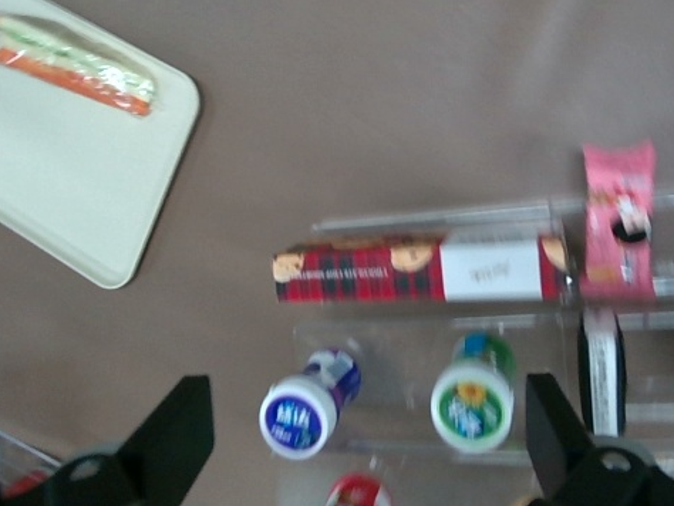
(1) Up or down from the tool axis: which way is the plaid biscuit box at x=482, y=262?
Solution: Down.
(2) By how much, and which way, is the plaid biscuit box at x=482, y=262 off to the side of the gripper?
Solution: 0.064 m right.
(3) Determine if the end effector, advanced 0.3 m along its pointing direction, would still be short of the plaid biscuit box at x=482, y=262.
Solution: No.
